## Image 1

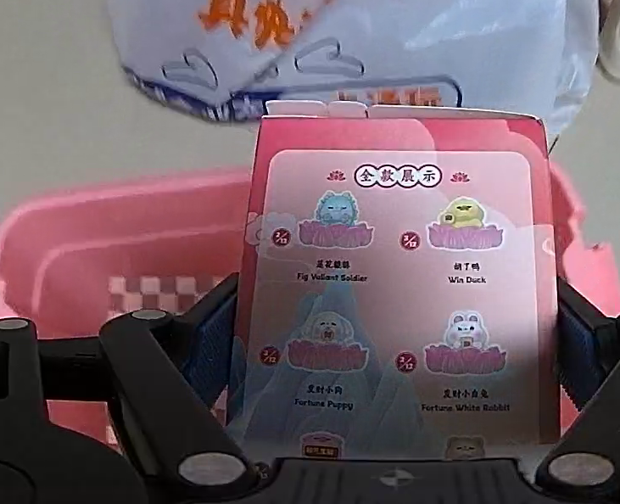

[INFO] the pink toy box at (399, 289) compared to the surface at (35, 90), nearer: the pink toy box at (399, 289)
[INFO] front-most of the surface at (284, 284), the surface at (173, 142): the surface at (284, 284)
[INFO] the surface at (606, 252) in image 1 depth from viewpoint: 28.6cm
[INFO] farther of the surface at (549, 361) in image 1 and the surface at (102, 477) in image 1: the surface at (549, 361) in image 1
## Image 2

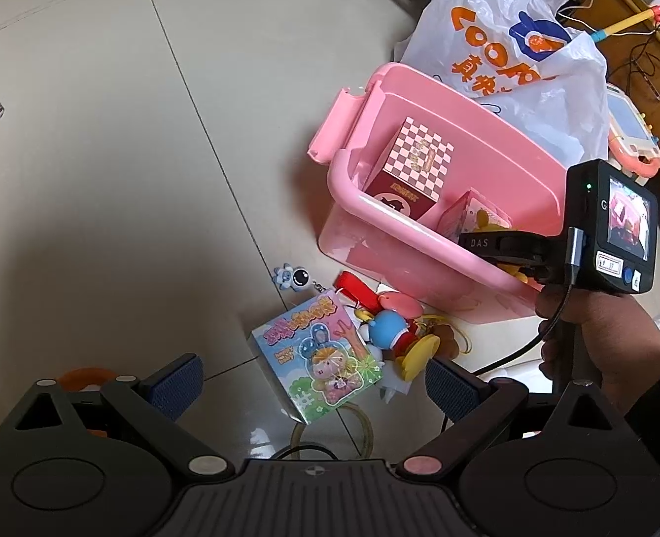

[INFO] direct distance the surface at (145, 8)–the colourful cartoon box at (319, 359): 64.9cm
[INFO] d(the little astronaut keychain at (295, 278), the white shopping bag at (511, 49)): 40.9cm
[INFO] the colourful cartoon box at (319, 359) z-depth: 29.6cm
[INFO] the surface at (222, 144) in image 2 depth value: 41.7cm
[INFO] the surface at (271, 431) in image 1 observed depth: 11.3cm
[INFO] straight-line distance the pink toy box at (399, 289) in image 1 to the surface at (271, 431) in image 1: 3.5cm
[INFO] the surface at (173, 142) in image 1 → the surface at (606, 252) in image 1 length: 31.6cm
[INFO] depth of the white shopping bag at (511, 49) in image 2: 37.7cm
